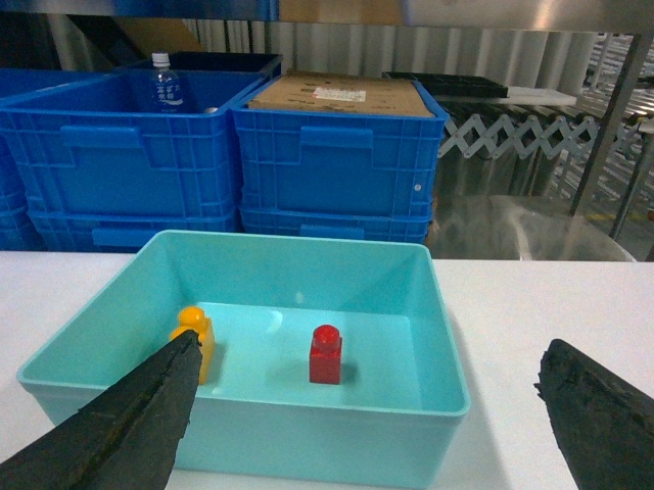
**Question:** Is the red block at pixel [327, 354] on the left or right of the gripper as seen in the photo? Tell me briefly.
**Answer:** left

**Question:** How much does the wrist need to advance for the fingertips to be even with the red block at pixel [327, 354]? In centimetres, please. A rough figure will do. Tell me briefly.
**Answer:** About 21 centimeters, forward only.

